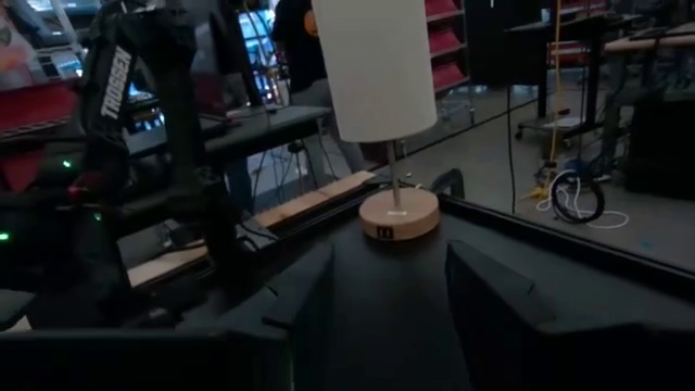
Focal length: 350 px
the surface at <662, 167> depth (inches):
77
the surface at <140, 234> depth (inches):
31
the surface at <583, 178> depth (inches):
78
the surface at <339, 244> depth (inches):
24
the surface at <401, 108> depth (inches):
20
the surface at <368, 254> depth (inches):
22
